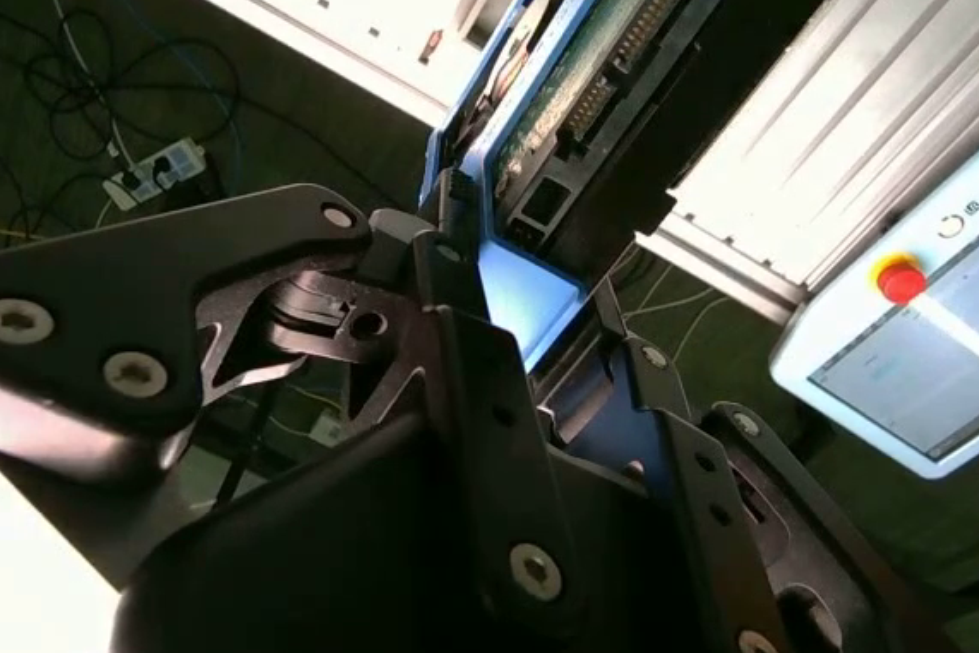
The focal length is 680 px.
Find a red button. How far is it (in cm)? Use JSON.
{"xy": [900, 283], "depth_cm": 49.2}
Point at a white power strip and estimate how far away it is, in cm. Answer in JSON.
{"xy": [180, 160], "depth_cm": 142.8}
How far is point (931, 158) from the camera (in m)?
0.499
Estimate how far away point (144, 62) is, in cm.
134.5
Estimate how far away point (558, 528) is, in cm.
7.3
